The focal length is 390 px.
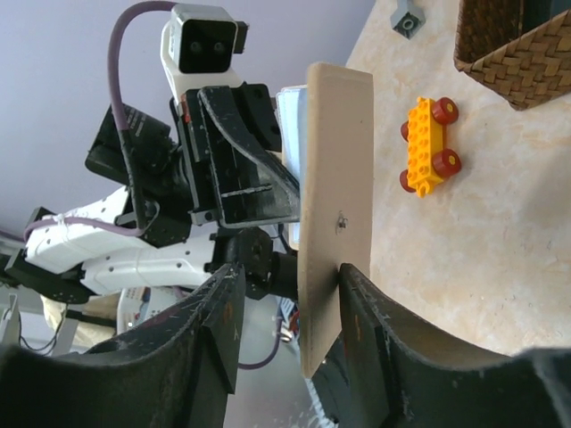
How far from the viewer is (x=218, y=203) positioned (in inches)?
11.03

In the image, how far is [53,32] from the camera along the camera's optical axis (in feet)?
2.061

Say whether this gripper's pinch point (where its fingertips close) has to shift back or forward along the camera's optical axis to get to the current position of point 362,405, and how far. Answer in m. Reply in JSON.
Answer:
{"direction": "back", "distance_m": 0.061}

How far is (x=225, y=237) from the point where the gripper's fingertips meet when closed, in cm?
37.3

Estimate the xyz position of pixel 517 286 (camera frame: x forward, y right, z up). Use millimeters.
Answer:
(291, 180, -57)

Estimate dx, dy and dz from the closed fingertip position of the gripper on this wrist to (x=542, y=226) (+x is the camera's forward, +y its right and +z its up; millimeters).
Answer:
(136, 195, 12)

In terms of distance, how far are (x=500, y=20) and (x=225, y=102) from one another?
25.8 centimetres

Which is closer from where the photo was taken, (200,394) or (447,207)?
(200,394)

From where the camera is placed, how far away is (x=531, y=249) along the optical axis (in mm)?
289

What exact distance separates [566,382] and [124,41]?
0.757m

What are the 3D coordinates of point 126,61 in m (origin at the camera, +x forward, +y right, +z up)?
(0.672, -0.273, 0.261)

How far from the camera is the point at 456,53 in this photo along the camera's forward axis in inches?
12.33

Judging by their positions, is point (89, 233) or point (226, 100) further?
point (89, 233)

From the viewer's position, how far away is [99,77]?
670 millimetres

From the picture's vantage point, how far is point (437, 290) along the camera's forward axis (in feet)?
1.186

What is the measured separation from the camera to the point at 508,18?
13.32 inches

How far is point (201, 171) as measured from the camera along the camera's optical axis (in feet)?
0.932

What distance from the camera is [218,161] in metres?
0.273

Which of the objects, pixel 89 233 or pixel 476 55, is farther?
pixel 89 233

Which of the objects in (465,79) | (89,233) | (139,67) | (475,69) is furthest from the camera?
(139,67)

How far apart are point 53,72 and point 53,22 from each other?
0.077 m

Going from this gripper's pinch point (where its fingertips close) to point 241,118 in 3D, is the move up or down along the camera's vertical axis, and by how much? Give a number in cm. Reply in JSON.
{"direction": "up", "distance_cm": 9.1}

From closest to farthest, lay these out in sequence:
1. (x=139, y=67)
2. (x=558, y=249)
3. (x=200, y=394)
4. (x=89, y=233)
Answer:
(x=200, y=394) → (x=558, y=249) → (x=89, y=233) → (x=139, y=67)

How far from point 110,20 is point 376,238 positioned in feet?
1.818

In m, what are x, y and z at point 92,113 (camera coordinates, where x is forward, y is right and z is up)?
(0.693, -0.341, 0.177)

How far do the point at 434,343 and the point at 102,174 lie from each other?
1.153 feet

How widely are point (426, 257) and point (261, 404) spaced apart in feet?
1.267
